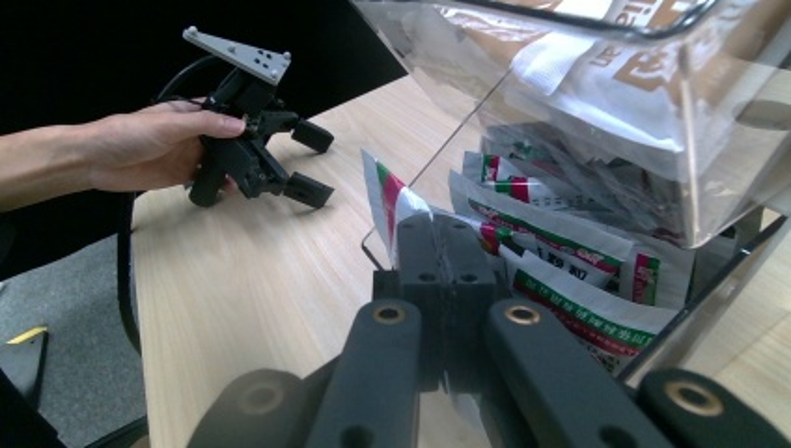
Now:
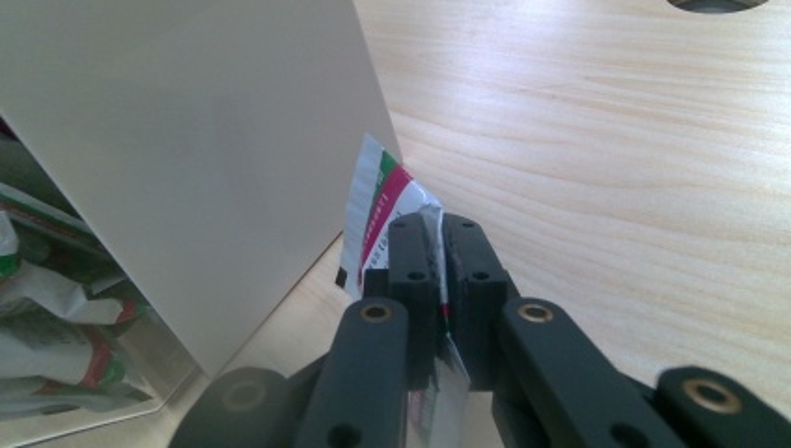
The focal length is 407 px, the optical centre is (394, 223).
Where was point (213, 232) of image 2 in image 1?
[716, 345]
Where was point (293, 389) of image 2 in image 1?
on the gripper
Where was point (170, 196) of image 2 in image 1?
[732, 320]
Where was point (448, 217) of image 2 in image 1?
moved
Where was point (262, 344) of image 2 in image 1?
hidden
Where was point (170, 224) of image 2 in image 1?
[716, 337]
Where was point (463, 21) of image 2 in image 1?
out of view
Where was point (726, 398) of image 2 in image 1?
on the gripper
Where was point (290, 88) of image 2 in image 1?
out of view
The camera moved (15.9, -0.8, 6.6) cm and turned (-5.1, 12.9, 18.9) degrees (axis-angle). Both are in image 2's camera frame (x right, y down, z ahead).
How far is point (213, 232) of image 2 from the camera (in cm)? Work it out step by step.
Same point in image 1: (716, 345)
Lens distortion: small
With the camera's turn undone = (716, 345) rotated by (5.1, -12.9, -18.9) degrees = (599, 213)
Parallax in x = 599 - 213 = 386 px
Pixels from centre = 599 - 394 = 205 px
Depth = (focal length × move right - pixels from centre × move ahead) / parallax = (407 × 15.9 - 205 × 6.6) / 386 = (6471.3 - 1353) / 386 = 5118.3 / 386 = 13.3 cm
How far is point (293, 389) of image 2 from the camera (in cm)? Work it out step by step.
Same point in image 1: it moves with the camera, so can't triangulate
Depth ≈ 5.8 cm
